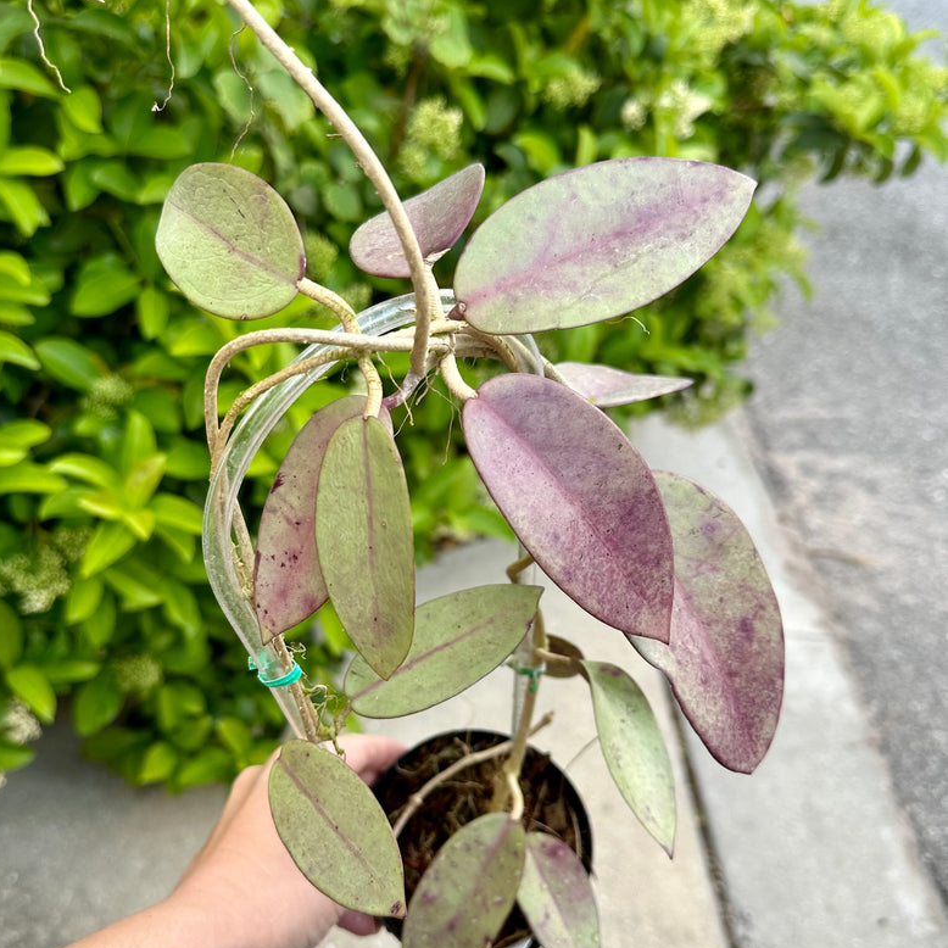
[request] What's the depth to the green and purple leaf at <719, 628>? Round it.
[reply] roughly 0.47m
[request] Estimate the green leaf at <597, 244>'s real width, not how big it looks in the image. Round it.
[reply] roughly 0.05m
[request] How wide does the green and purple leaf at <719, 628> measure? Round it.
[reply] roughly 0.05m
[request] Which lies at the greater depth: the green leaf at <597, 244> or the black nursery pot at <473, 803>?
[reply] the black nursery pot
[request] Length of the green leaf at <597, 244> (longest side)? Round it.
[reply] roughly 0.10m
